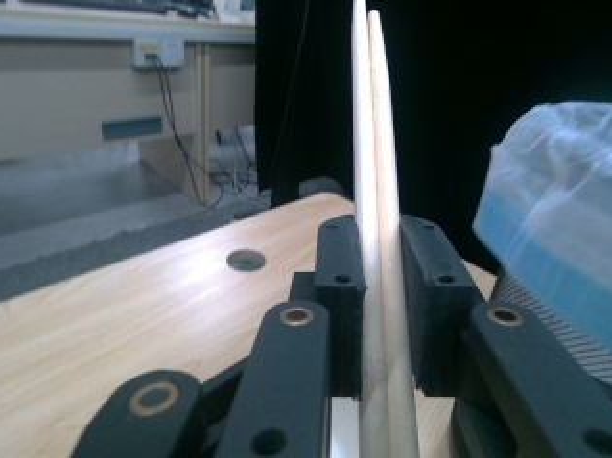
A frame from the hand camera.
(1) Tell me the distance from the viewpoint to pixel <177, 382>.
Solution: The depth is 6.2 cm.
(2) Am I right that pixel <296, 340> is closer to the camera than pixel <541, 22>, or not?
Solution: Yes
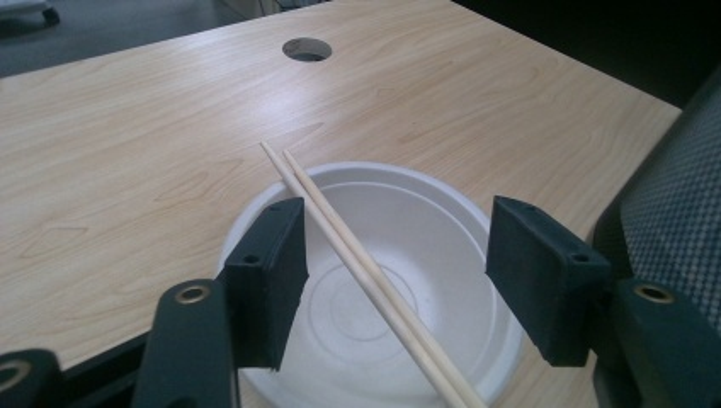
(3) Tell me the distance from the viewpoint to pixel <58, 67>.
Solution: The depth is 30.6 cm.
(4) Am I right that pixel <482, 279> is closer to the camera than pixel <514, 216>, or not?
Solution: No
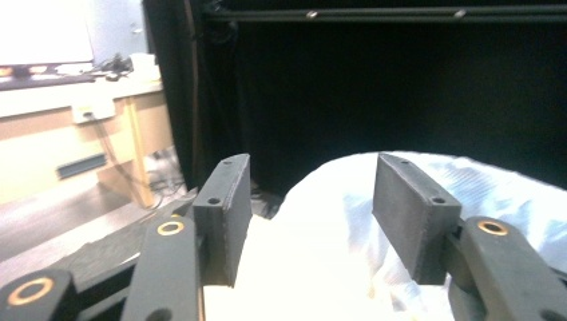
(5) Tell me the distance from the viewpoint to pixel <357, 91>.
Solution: The depth is 116.0 cm.
